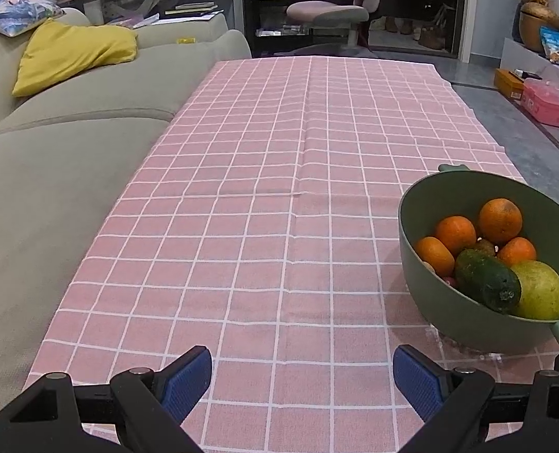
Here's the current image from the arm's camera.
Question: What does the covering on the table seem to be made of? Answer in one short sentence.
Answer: It looks like woven fabric.

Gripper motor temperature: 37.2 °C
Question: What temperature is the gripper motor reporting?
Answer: 37.2 °C

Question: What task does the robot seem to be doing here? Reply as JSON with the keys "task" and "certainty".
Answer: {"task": "possibly picking up or sorting produce on a table", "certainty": "low"}

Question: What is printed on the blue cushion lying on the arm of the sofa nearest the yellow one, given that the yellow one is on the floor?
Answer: The yellow cushion is on the sofa, not the floor.

Question: How far apart are the green bowl at (418, 226) and the beige sofa at (16, 164) in real space, point to point? Use inches.
Answer: 28.0 inches

Question: Tell me which of the beige sofa at (16, 164) and the spot at (488, 279) is more distant from the lens.
Answer: the beige sofa

Question: How far is the pink checked tablecloth at (274, 206) beyond the green bowl at (418, 226) as seen from the camera? Use inches.
Answer: 4.2 inches

